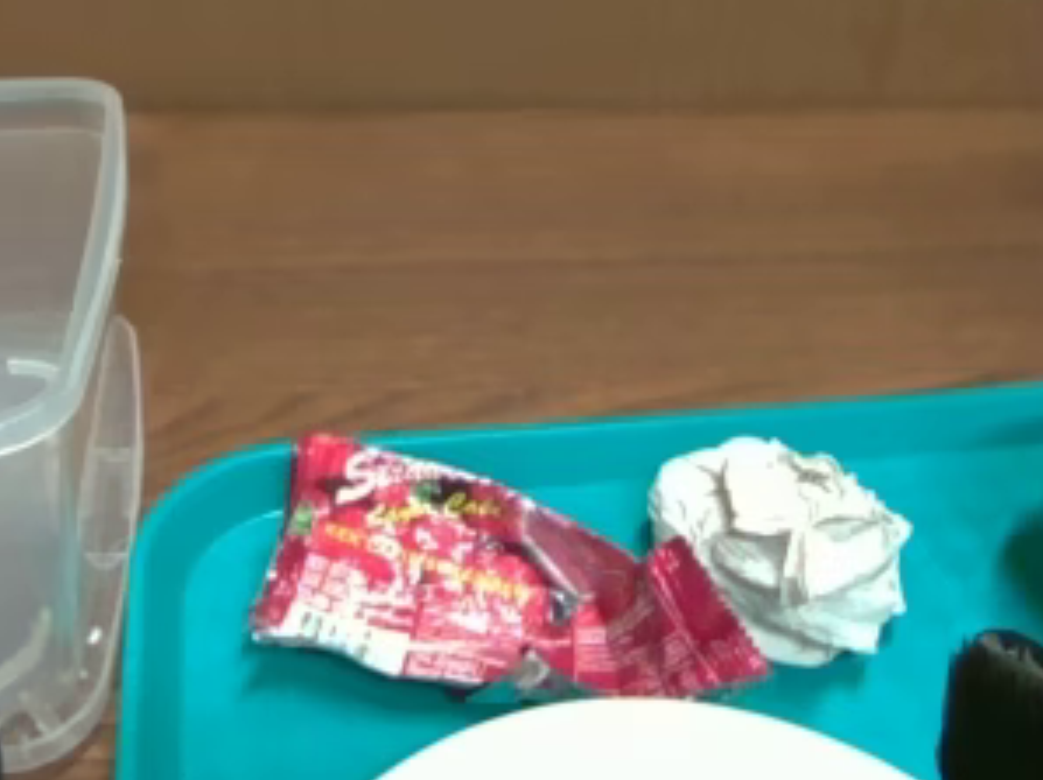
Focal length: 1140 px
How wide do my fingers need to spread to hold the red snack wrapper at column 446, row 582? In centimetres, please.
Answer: 4.8 cm
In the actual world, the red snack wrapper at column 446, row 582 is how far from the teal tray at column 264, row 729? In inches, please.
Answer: 2.3 in
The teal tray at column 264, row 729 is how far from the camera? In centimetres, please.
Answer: 28.2 cm
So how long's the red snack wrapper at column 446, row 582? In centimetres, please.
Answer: 12.6 cm
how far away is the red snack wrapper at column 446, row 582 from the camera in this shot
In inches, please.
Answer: 11.9 in
